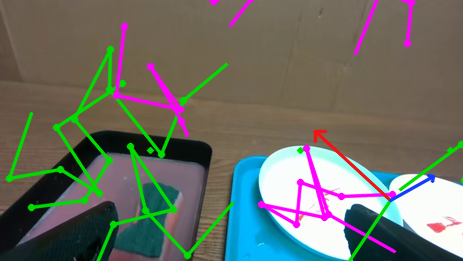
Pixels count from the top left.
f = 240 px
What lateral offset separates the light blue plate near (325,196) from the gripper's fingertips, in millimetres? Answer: right 132 mm
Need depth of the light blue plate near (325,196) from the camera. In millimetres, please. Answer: about 332 mm
